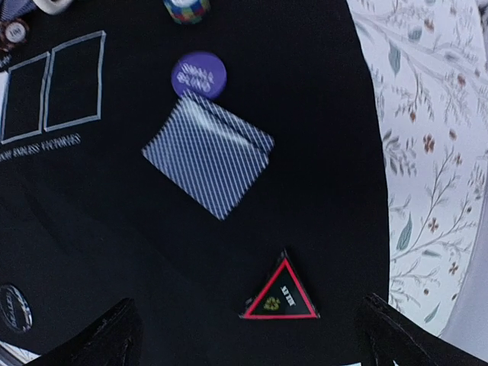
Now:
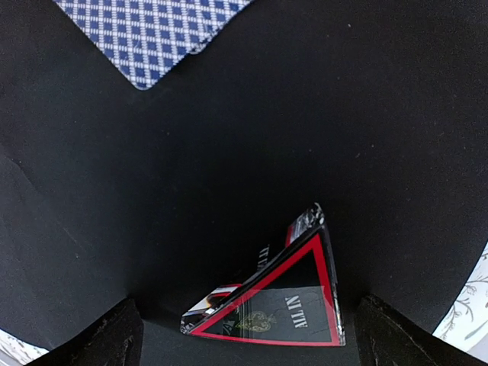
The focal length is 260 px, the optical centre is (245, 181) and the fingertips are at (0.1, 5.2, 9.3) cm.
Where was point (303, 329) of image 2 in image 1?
[294, 307]
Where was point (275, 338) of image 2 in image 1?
[282, 313]
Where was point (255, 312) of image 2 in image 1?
[270, 297]
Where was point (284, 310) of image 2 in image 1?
[281, 295]
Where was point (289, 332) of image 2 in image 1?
[288, 309]
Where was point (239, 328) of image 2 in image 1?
[263, 308]
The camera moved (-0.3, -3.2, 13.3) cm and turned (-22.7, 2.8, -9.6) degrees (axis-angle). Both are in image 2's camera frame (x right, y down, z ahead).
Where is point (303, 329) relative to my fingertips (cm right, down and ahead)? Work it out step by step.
Match in image 1: (294, 307)
Lens distortion: large, but it mostly cancels out here
With the camera's turn undone = (294, 307) rotated by (22.7, -2.8, 9.6) degrees = (265, 200)
Parallax in y = 200 - 329 = -129 px
Pixels from centre = 200 - 181 = 19 px
Depth = (focal length * move down - pixels from centre * move ahead) / parallax = (260 * (-3.2) - 19 * 13.3) / (-129) = (-832 - 252.7) / (-129) = -1084.7 / (-129) = 8.4 cm
Right of the camera ≈ 2.2 cm
Down from the camera ≈ 5.5 cm
Offset = (right, down, depth) - fingertips = (2.2, 5.5, 8.4) - (0.1, 5.2, 9.3) = (2.1, 0.3, -0.9) cm
If I closed now, would that point be between the fingertips? maybe
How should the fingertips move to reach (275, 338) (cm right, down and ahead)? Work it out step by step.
Match in image 1: (282, 313)
Lens distortion: large, but it mostly cancels out here
With the camera's turn undone = (282, 313) rotated by (22.7, -2.8, 9.6) degrees = (254, 203)
Parallax in y = 203 - 338 = -135 px
Pixels from centre = 203 - 181 = 22 px
Depth = (focal length * move down - pixels from centre * move ahead) / parallax = (260 * (-3.2) - 22 * 13.3) / (-135) = (-832 - 292.6) / (-135) = -1124.6 / (-135) = 8.3 cm
Right of the camera ≈ 1.1 cm
Down from the camera ≈ 5.8 cm
Offset = (right, down, depth) - fingertips = (1.1, 5.8, 8.3) - (0.1, 5.2, 9.3) = (1.0, 0.6, -1.0) cm
If I closed now, would that point be between the fingertips? yes
